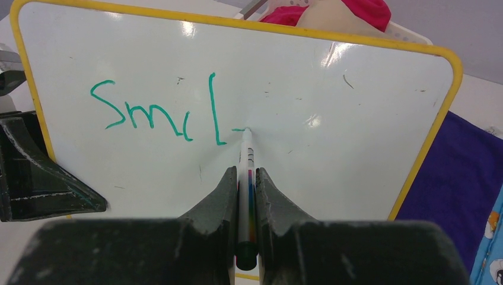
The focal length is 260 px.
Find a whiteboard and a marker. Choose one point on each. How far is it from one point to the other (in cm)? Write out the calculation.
Whiteboard: pixel (339, 100), depth: about 20.0 cm
Marker: pixel (247, 249), depth: about 9.3 cm
Offset in the image plane: about 10.1 cm
Depth offset = 20.0 - 9.3 = 10.7 cm
Distance = sqrt(offset in the image plane^2 + depth offset^2) = sqrt(10.1^2 + 10.7^2) = 14.7 cm
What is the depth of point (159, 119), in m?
0.22
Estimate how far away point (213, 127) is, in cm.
22.4
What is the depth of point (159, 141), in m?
0.23
